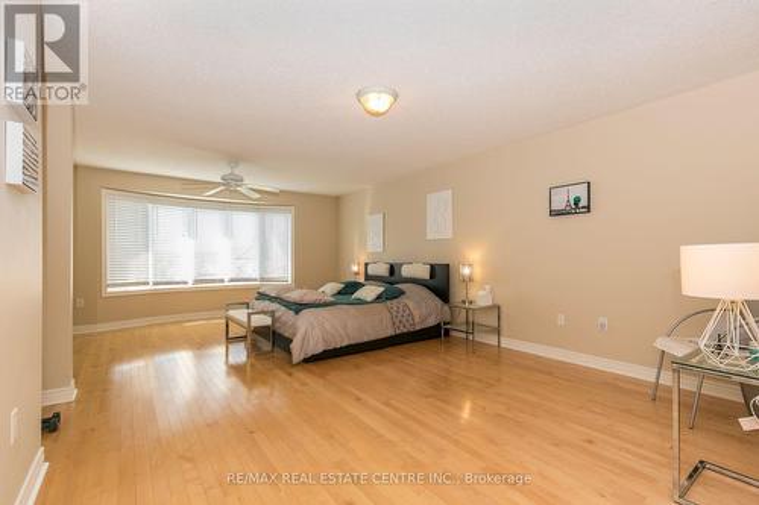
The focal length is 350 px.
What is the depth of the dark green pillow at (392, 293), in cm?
487.5
